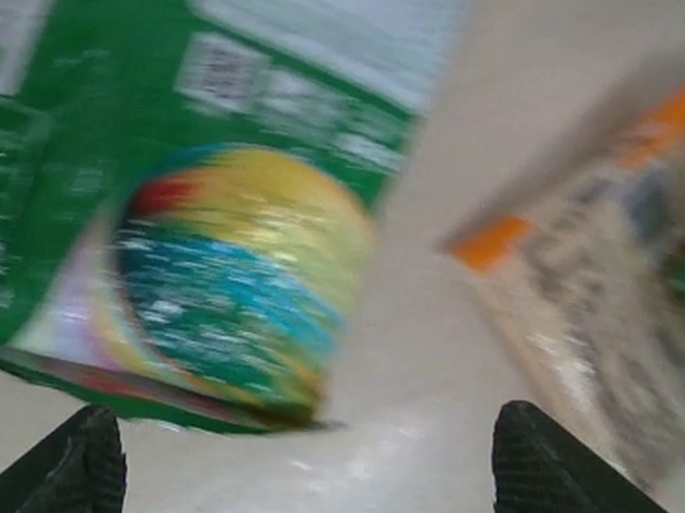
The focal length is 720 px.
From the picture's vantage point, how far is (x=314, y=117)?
0.138 metres

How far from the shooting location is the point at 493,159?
0.185 meters

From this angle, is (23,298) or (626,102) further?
(626,102)

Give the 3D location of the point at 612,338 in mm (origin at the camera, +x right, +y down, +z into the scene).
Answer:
(68, 20, 189)

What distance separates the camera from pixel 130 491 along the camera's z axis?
166 millimetres

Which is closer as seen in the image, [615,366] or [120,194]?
[120,194]

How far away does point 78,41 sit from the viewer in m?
0.120

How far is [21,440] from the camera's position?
15.6 centimetres

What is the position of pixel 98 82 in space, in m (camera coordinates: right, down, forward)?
(-0.043, -0.031, 0.123)

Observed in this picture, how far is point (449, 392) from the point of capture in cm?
19.1

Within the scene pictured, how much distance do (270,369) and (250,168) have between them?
4.2cm

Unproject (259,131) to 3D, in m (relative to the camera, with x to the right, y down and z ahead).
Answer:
(-0.016, -0.024, 0.134)

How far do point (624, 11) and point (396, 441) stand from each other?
12.8 cm

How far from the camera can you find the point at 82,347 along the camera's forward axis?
0.445 ft

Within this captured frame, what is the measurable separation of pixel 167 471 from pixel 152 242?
64 mm

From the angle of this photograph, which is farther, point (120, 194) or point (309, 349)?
point (309, 349)

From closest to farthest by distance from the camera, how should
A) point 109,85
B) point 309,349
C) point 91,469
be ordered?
point 91,469
point 109,85
point 309,349

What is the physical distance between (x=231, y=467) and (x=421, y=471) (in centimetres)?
5.0

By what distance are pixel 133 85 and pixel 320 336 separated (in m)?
0.064

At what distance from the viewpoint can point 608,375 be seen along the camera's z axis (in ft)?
0.626

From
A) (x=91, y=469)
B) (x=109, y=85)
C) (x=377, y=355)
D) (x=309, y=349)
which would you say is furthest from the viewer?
(x=377, y=355)

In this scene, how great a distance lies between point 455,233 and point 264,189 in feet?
0.210

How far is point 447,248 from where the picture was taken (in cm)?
18.4
